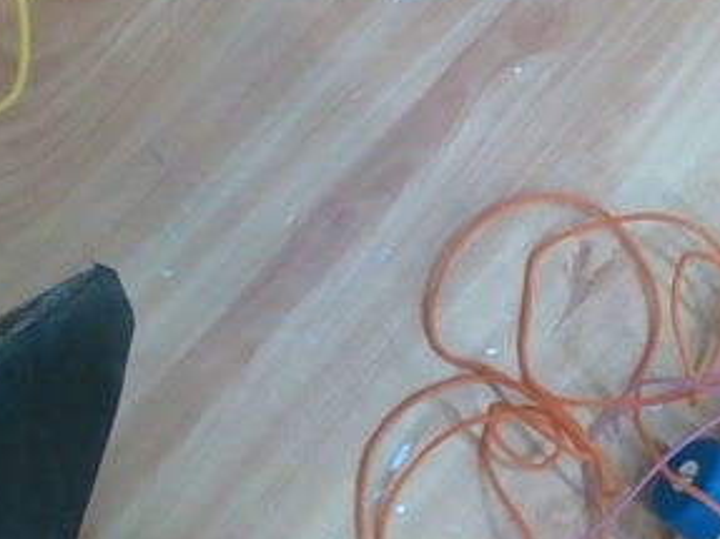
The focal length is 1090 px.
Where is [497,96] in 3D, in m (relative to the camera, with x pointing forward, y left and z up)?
(0.312, -0.041, 0.051)

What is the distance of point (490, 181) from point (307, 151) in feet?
0.176

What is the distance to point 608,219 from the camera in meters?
0.315

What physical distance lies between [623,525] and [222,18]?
0.589ft

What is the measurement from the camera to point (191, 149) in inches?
11.29

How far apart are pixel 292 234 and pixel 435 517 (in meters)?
0.084

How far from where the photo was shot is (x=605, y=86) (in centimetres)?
32.2

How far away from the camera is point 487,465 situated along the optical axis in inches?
11.69

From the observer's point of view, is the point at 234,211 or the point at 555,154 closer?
the point at 234,211

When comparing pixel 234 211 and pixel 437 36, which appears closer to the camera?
pixel 234 211

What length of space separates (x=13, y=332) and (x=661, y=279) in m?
0.237

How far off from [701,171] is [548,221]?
5.6 cm

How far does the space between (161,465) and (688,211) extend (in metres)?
0.170

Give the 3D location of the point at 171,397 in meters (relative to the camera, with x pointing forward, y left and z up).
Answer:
(0.279, 0.046, -0.031)

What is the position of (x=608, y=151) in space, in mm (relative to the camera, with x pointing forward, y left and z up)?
(320, -75, 35)

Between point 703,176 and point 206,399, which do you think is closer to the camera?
point 206,399

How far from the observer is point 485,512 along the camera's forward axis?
0.298 meters

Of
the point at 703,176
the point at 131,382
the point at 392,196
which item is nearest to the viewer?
the point at 131,382

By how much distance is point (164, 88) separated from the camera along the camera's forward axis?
0.286 m

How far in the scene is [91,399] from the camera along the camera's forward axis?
0.461 ft

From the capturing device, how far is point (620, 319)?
0.315m

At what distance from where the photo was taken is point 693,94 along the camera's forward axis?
1.083 ft

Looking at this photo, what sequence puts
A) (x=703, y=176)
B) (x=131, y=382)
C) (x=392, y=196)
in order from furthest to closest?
(x=703, y=176), (x=392, y=196), (x=131, y=382)
